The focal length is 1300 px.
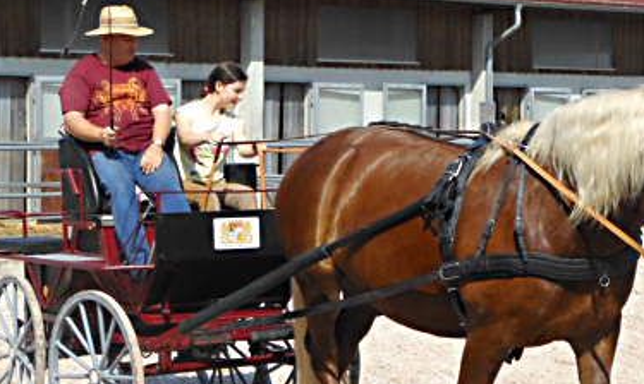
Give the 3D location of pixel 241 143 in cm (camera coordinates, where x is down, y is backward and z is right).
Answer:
(-28, -730, -45)

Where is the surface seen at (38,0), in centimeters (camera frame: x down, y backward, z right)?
(-272, -1843, -402)

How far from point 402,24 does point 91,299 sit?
1584 cm

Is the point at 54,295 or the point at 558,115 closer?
the point at 558,115

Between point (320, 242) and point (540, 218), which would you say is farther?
point (320, 242)

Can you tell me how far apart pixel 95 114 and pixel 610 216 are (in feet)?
10.4

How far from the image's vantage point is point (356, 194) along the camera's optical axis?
6.25 m

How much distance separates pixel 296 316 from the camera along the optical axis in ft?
20.7

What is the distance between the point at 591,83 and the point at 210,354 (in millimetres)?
18179

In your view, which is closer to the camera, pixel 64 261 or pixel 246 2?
pixel 64 261

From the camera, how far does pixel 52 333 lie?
7.07m

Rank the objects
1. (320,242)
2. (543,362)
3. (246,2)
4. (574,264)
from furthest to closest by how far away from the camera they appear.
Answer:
1. (246,2)
2. (543,362)
3. (320,242)
4. (574,264)

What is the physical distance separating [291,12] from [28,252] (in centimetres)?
1374

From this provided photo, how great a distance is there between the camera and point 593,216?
203 inches

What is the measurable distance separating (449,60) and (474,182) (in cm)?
1705

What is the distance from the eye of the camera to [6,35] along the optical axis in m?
18.2

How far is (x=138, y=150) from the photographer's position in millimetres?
7171

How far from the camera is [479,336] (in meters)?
5.44

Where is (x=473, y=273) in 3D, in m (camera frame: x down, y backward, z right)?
(0.34, -5.37, 0.63)

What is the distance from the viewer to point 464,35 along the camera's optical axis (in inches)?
888

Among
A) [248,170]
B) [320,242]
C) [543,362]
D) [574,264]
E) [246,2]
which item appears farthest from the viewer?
[246,2]

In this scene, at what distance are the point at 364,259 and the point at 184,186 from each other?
5.63 feet

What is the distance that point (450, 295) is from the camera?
557 centimetres
